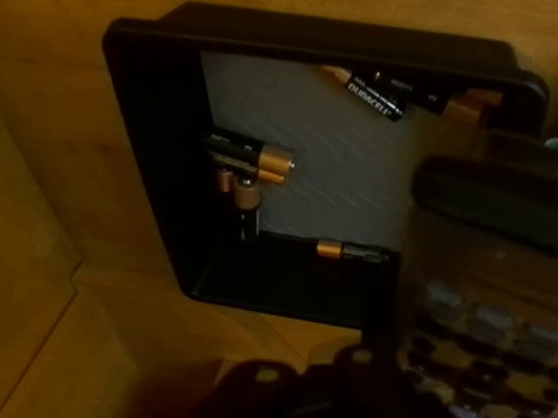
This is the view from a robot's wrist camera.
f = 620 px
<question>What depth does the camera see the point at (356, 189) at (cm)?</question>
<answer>32.5</answer>
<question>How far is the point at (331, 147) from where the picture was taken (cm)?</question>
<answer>30.8</answer>
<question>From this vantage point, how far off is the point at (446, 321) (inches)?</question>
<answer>4.4</answer>
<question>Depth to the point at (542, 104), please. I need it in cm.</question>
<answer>20.8</answer>
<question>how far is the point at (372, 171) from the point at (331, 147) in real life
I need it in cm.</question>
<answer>2.5</answer>
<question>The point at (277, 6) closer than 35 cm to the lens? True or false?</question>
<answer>true</answer>
